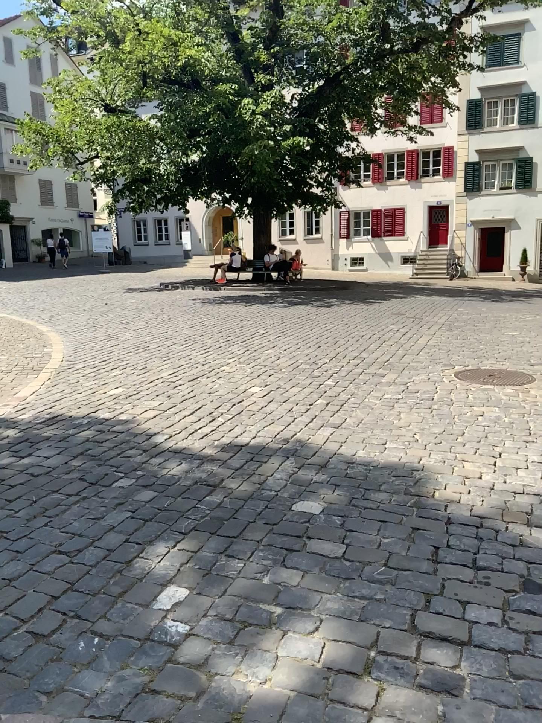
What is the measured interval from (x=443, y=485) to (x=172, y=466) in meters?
1.73

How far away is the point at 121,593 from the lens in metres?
2.58

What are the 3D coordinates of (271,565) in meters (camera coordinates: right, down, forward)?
(-0.01, 0.94, 2.77)

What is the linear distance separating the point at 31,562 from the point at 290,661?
139 centimetres

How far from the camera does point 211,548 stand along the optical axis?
2.93 metres

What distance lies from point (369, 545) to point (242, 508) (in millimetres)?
777

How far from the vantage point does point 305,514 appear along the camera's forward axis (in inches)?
129

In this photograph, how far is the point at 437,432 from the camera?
4496 mm

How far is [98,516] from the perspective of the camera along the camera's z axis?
3.27 meters

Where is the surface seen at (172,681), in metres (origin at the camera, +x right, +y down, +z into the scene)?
(-0.34, 1.10, 2.06)

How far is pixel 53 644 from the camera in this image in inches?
89.5

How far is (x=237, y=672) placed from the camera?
208cm

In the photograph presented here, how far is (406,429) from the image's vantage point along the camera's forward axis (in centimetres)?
457

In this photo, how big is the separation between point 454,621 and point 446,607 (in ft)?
0.29

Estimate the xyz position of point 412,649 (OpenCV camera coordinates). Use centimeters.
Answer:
(51, 105, 219)

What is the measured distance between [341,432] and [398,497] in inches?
45.0

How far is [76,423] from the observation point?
16.1ft
